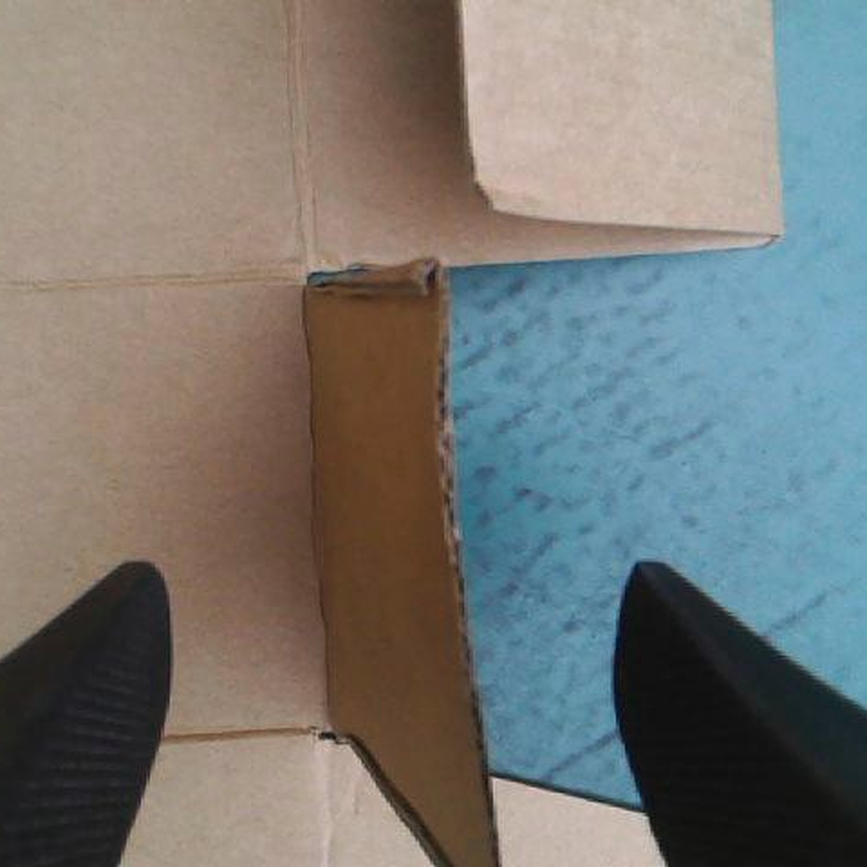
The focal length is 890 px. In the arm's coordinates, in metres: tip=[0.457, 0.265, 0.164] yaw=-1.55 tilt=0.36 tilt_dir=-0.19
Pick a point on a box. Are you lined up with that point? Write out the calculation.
Box: at (78, 203)
Going straight down, the gripper lands at: (379, 596)
Gap right in the image ≈ -0.061 m
Gap up in the image ≈ 0.070 m
Image right, in the arm's axes = (cos(yaw), sin(yaw)) = (cos(-1.55), sin(-1.55)) = (0.021, -1.000)
Image up, in the arm's axes = (-sin(yaw), cos(yaw)) = (1.000, 0.021)
Move = gap right × image right + gap up × image up = -0.061 × (0.021, -1.000) + 0.070 × (1.000, 0.021) = (0.069, 0.062) m
Goal = tip + move = (0.457, 0.265) + (0.069, 0.062) = (0.526, 0.327) m
Length of the move = √(0.069² + 0.062²) = 0.093 m
Lined up (within 0.02 m)? 0.093 ≥ 0.02, so no
